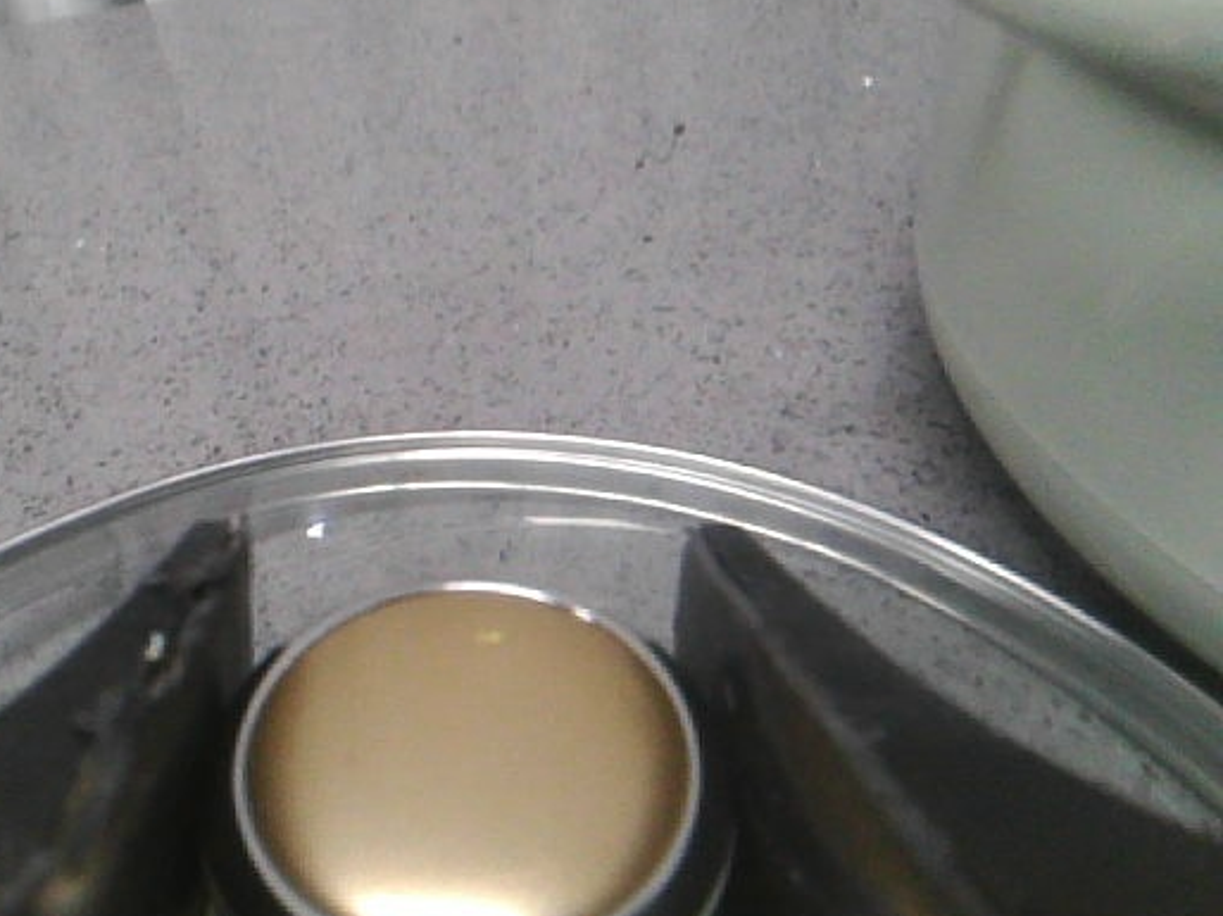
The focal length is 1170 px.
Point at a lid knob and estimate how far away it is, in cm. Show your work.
Position in the image: (467, 760)
Opposite edges: (231, 767), (707, 767)
Span in the image = 707 − 231 = 476 px
Actual span ≈ 3.5 cm
Distance = focal length × actual span ÷ span in the image = 1170 × 3.5 ÷ 476 = 8.6 cm
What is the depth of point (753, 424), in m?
0.25
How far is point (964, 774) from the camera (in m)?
0.07
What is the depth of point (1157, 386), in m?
0.16
